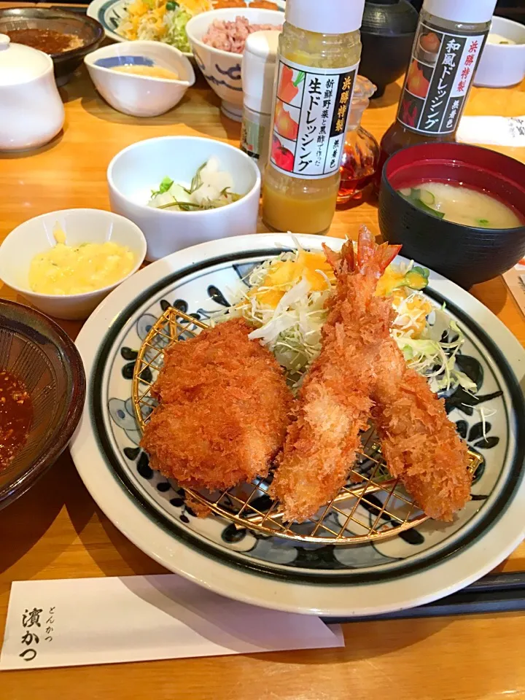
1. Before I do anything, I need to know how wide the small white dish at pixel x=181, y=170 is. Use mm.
97mm
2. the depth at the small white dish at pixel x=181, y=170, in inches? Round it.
19in
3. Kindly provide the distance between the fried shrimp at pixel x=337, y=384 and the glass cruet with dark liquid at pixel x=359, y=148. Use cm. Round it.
22cm
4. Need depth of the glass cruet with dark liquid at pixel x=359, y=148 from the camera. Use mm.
500mm
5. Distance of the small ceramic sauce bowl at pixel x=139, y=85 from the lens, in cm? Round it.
55cm
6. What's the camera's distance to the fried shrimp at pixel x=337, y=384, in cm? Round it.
34cm
